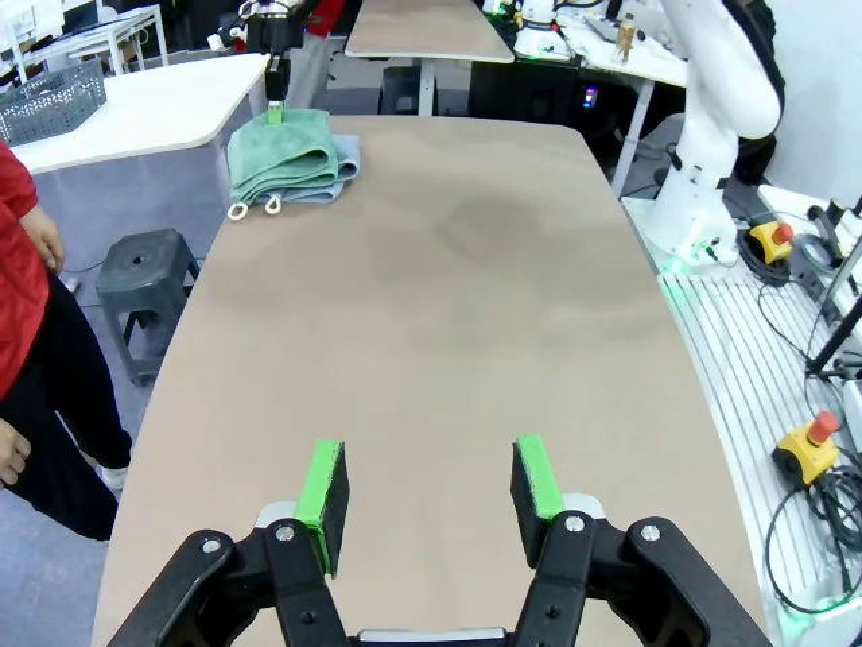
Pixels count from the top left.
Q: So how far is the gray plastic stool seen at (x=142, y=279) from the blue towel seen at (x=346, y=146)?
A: 85.4 centimeters
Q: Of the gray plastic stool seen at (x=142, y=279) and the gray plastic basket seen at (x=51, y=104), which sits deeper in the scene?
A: The gray plastic stool
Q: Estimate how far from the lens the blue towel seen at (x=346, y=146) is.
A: 74.6 centimeters
